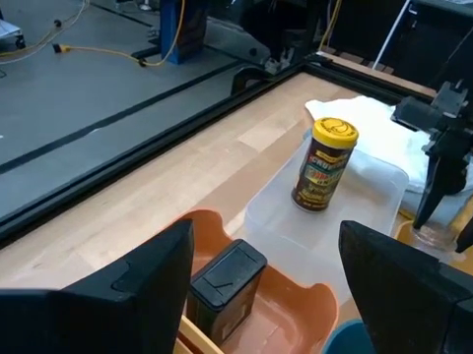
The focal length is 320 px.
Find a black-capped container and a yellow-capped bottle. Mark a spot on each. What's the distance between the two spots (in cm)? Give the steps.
Black-capped container: pixel (226, 283), depth ≈ 21.9 cm
Yellow-capped bottle: pixel (325, 163), depth ≈ 35.3 cm
Difference across the image ≈ 14.1 cm
Depth difference = 35.3 − 21.9 = 13.4 cm
Distance = √(difference across the image² + depth difference²) = √(14.1² + 13.4²) = 19.5 cm
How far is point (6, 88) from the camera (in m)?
2.23
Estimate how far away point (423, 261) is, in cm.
7.3
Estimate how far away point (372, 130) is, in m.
0.54
